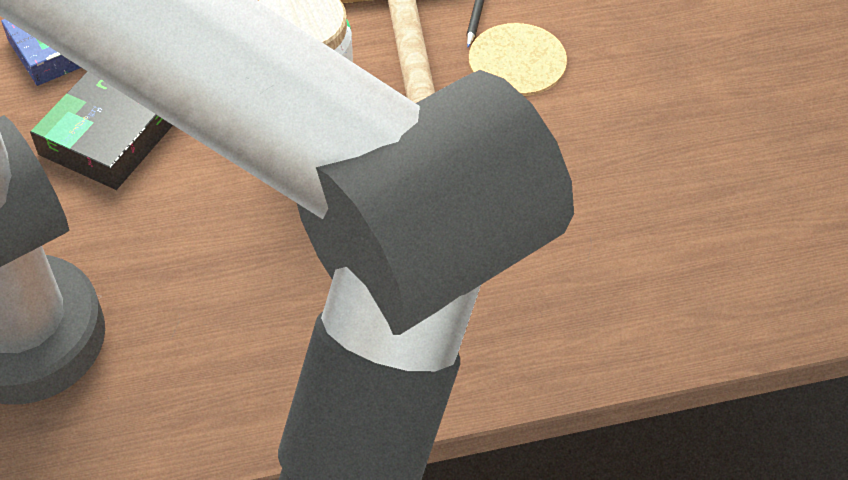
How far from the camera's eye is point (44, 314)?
2.963 ft

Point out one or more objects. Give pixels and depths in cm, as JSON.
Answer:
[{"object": "box", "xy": [98, 132], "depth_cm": 104.5}]

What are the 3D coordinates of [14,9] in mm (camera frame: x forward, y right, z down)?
(540, -172, -97)

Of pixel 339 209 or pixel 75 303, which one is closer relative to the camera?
pixel 339 209

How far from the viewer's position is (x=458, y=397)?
934 mm

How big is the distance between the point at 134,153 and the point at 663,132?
0.442 meters

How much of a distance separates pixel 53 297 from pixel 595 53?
0.520 m

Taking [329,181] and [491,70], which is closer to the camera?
[329,181]

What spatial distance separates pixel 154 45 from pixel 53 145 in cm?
54.1

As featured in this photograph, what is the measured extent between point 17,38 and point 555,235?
690 mm

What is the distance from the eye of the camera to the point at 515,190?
1.824 feet

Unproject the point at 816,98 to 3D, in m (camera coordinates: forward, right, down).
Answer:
(1.113, 0.340, -0.123)

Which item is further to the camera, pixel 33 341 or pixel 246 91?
pixel 33 341

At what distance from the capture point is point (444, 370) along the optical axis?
23.37 inches

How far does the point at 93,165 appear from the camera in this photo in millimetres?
1035

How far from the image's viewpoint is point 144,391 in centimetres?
93.6

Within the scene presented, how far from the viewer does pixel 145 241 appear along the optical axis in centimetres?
101.7

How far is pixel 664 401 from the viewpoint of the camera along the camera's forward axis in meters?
0.942
